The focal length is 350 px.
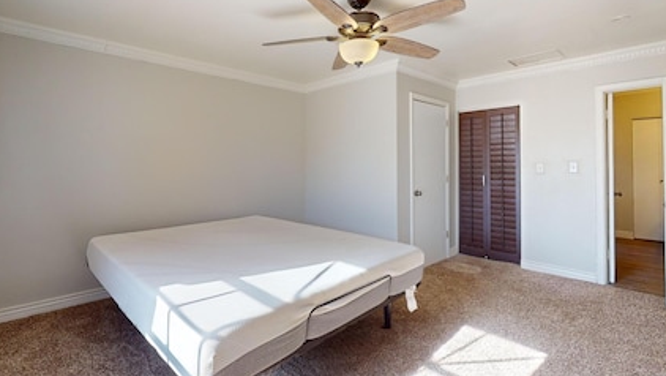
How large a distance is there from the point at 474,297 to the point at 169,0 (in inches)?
135

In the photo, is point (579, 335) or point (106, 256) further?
point (579, 335)

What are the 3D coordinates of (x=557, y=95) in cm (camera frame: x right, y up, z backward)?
(238, 102, -400)

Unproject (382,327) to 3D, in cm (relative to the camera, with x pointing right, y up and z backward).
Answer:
(33, -100, -269)

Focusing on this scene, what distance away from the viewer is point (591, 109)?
3.83 metres

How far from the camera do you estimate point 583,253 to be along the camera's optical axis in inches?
156

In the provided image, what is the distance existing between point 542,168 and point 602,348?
2134mm

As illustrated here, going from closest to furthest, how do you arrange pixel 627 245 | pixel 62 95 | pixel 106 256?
pixel 106 256
pixel 62 95
pixel 627 245

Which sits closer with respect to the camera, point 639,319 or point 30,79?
point 30,79

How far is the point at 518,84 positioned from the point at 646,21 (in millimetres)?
1383

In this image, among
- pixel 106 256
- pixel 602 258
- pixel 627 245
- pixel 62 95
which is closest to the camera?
pixel 106 256

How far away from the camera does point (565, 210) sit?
406 cm

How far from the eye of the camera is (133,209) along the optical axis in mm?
3098

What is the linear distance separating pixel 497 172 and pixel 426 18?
9.65 ft

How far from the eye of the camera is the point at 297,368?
213 centimetres

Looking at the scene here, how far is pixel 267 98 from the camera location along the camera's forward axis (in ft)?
13.7

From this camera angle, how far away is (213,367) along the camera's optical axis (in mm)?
1323

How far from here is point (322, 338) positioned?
1859mm

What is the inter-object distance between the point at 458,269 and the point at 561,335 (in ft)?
4.85

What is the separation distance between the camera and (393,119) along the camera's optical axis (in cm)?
376

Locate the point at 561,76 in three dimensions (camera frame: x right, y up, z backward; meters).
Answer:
(2.40, 1.22, -3.97)

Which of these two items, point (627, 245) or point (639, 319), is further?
point (627, 245)

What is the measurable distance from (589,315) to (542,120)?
205 centimetres
